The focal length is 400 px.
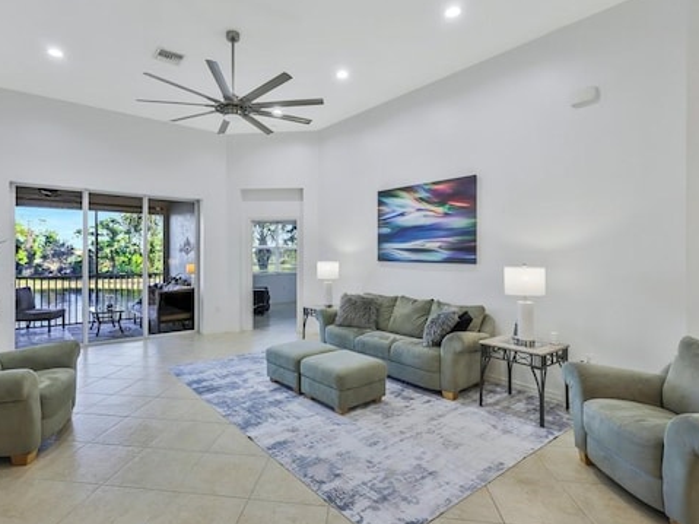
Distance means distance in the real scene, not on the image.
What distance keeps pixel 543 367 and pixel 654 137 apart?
212 cm

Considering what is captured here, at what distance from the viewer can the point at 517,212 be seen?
445 centimetres

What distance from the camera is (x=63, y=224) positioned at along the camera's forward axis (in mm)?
5634

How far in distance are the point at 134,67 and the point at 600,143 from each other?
500 cm

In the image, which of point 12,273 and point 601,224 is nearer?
point 601,224

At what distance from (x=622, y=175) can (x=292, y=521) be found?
12.4 ft

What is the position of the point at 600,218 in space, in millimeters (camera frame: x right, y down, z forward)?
(2264, -403, 3846)

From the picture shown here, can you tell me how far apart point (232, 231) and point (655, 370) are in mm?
5983

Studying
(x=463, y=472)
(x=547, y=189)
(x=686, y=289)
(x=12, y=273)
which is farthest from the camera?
(x=12, y=273)

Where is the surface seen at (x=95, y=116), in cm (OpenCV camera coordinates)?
(-384, -220, 570)

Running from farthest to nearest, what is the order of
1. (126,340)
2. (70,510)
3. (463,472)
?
(126,340), (463,472), (70,510)

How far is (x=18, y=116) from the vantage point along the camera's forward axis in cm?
509

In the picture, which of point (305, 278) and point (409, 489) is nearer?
point (409, 489)

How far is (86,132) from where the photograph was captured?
5.63m

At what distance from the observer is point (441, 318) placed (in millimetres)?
4230

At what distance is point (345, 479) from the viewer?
2.52 meters

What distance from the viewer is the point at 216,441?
296cm

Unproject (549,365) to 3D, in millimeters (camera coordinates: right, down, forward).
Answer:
(1731, 905, 3687)

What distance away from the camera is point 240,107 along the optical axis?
3.61 meters

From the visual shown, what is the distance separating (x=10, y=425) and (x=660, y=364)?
4848mm

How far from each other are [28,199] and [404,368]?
563 centimetres

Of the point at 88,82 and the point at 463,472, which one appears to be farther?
the point at 88,82

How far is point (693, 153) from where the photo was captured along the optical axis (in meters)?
3.37
